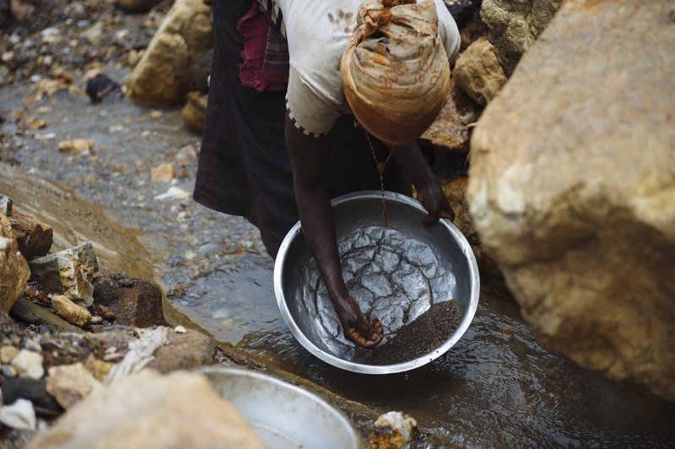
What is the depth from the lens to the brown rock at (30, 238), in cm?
304.7
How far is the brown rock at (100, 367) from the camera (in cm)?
207.6
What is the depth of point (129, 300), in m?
3.14
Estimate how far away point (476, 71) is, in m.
3.80
